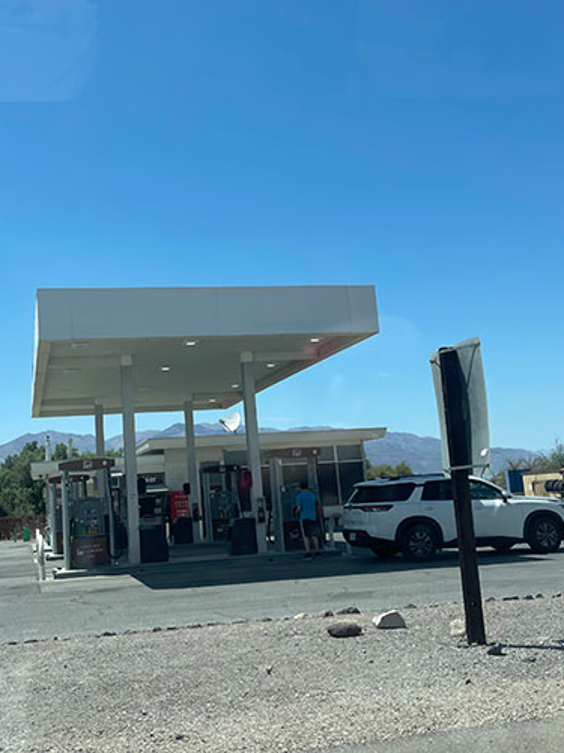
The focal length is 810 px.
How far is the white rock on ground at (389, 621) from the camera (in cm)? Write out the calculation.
Edge pixels: (372, 621), (405, 620)
True size ≈ 34.6 cm
Apparent size = sqrt((405 - 372)^2 + (621 - 620)^2) = 33 px
Distance from the camera = focal length * true size / apparent size = 810 * 34.6 / 33 = 849.3 cm
